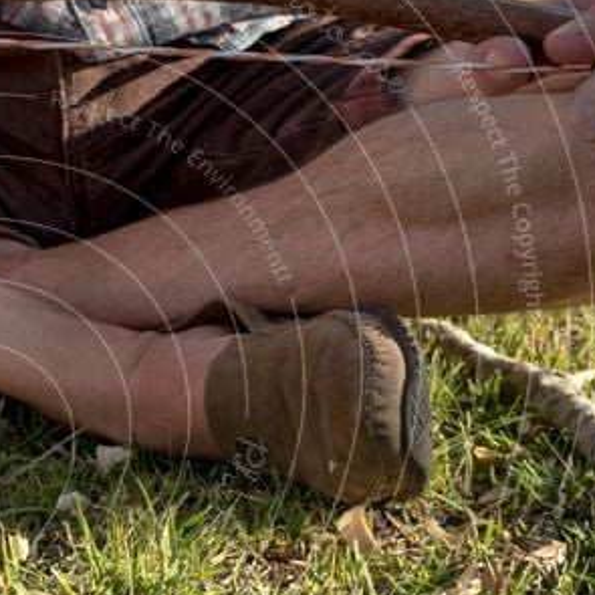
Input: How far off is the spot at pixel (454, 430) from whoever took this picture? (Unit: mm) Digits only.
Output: 1203
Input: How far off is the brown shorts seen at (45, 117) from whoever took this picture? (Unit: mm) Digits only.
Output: 1265
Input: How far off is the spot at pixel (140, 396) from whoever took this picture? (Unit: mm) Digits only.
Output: 1205
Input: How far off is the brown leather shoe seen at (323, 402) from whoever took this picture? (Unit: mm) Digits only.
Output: 1120
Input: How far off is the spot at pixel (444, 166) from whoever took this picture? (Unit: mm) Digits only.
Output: 1207
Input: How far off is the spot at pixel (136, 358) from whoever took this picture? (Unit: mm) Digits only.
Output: 1218
